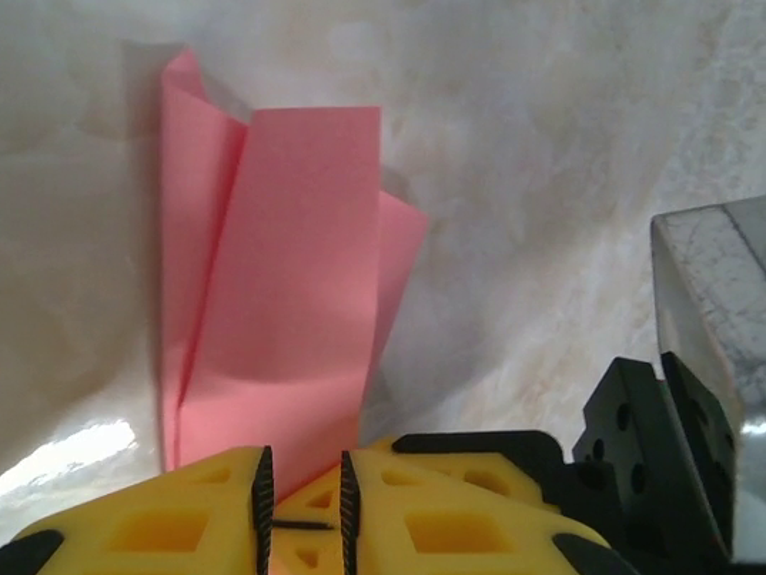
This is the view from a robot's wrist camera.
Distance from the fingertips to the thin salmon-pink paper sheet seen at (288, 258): 3.8 cm.
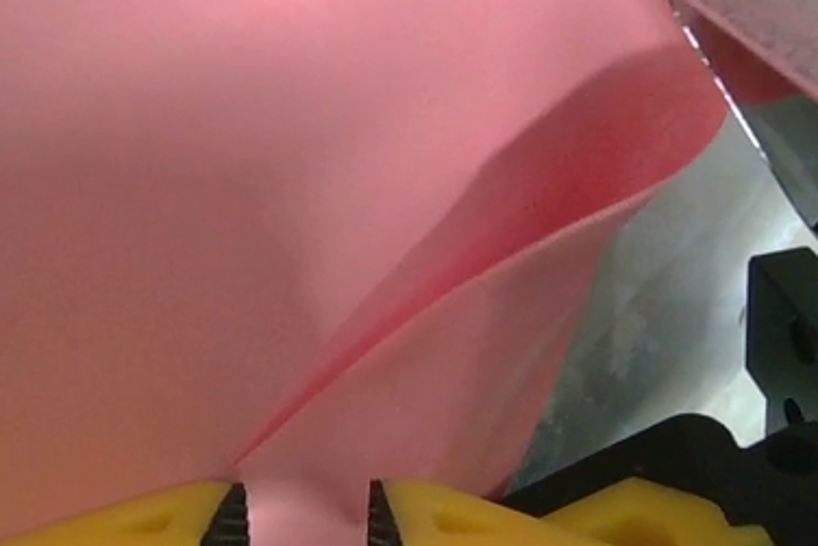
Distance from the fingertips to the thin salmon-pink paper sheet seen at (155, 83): 5.1 cm.
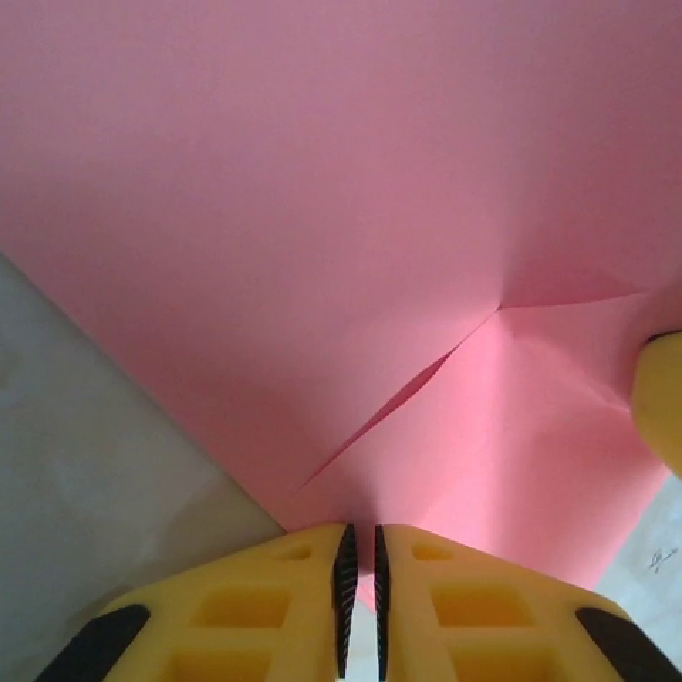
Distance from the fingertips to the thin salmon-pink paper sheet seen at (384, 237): 5.2 cm.
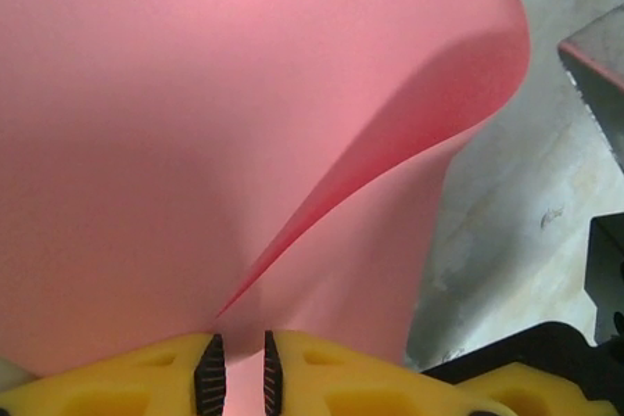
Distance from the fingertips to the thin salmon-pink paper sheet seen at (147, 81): 5.1 cm.
